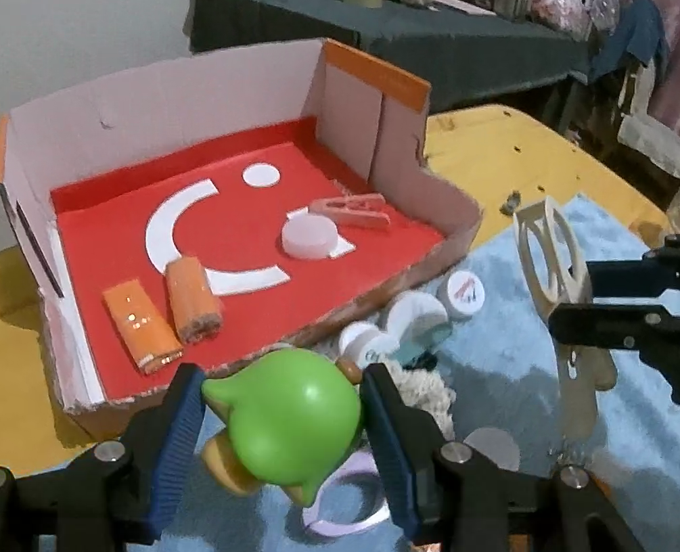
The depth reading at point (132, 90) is 0.260 m.
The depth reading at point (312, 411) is 0.097 m.
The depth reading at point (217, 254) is 0.280 m.
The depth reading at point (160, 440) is 0.078 m.
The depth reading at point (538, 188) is 0.421 m.
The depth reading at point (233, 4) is 0.815 m.
